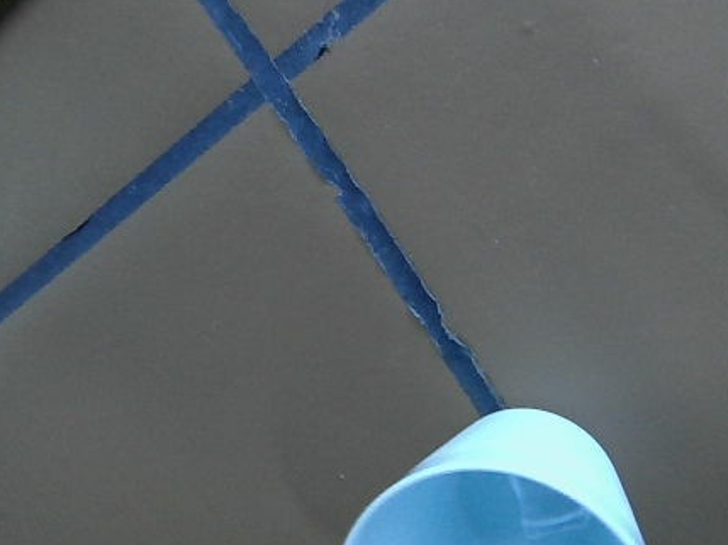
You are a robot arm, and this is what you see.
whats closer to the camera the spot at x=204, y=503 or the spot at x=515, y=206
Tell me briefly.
The spot at x=515, y=206, I think.
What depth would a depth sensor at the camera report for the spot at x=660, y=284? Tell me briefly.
About 23.9 centimetres.
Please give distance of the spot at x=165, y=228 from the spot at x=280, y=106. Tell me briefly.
Just about 6.3 centimetres.
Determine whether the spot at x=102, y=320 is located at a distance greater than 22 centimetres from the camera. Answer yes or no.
yes
